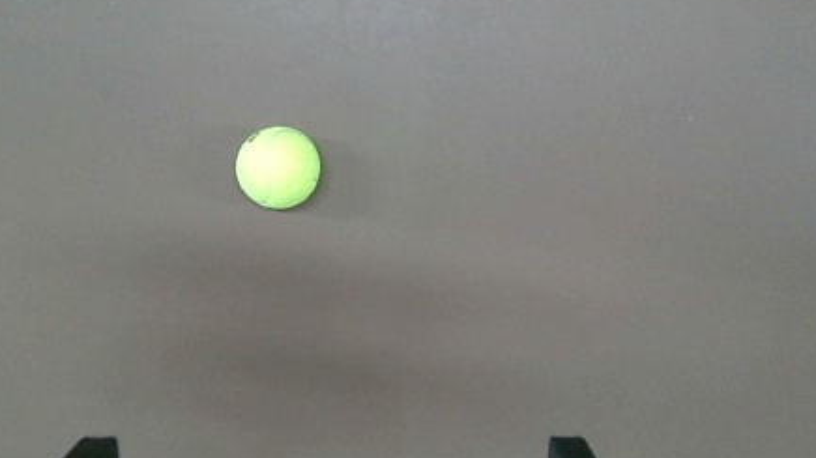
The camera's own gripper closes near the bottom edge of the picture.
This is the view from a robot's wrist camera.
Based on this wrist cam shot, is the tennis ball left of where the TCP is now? Yes.
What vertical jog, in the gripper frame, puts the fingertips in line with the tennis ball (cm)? Should be 3.5 centimeters up.
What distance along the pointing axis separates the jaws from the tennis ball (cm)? Around 39.7 centimeters to go.
